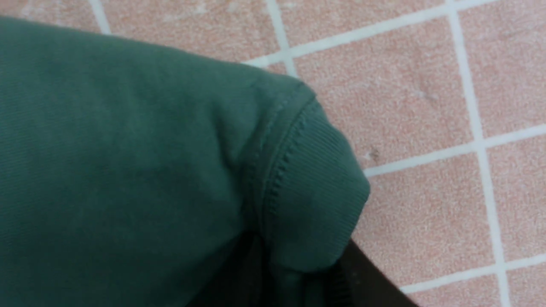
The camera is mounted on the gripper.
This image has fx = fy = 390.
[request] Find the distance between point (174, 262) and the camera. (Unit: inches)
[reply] 4.4 in.
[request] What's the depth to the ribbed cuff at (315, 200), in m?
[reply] 0.096 m.
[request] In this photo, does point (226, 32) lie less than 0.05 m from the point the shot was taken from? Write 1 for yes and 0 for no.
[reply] 0
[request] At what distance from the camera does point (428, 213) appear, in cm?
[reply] 11.8 cm.
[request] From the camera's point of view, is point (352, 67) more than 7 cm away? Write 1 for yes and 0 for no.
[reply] 1
